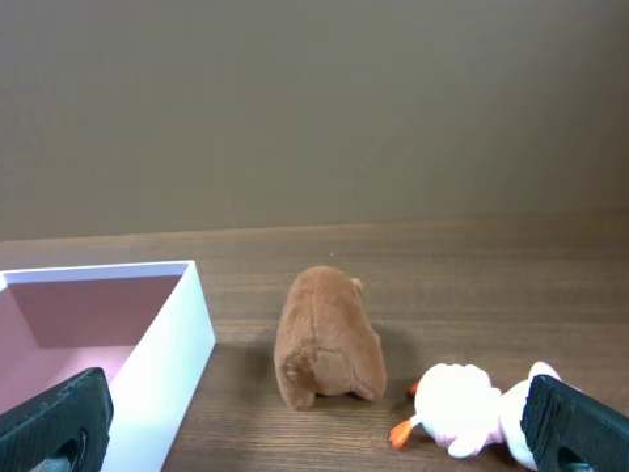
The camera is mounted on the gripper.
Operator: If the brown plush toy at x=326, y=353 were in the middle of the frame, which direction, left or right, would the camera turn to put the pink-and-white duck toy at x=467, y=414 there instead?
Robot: Right
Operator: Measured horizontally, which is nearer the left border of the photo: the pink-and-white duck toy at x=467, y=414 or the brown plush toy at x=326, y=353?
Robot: The brown plush toy
